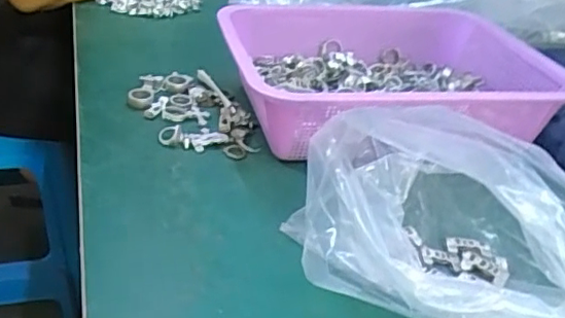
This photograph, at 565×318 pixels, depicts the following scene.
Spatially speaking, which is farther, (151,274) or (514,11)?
(514,11)

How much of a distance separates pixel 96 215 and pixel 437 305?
0.24m

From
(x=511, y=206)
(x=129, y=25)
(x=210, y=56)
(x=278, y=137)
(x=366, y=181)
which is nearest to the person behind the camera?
(x=511, y=206)

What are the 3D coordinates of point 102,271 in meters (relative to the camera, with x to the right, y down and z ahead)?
(-0.120, 0.075, 0.398)

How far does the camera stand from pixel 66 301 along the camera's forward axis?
1148mm

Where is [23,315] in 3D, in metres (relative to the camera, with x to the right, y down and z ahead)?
(-0.504, 0.305, 1.149)

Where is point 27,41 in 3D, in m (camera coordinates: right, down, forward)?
(-0.382, -0.175, 0.861)

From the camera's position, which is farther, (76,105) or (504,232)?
(76,105)

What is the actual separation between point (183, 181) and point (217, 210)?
0.151 feet

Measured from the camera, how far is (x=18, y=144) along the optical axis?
977 millimetres

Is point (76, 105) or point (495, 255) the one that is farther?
point (76, 105)

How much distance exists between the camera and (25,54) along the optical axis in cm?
86.3

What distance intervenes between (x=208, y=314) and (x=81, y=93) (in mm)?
314

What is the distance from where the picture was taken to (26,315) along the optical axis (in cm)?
115.0

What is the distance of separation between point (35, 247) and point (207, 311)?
3.834 feet

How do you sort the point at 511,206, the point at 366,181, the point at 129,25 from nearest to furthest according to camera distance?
1. the point at 511,206
2. the point at 366,181
3. the point at 129,25

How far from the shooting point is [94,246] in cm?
41.9

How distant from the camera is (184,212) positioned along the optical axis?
0.46 meters

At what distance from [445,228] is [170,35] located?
17.52 inches

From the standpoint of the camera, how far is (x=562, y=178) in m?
0.35

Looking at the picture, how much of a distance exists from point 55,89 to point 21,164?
201mm

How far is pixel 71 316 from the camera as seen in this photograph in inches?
45.62

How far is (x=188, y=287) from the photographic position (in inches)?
15.59
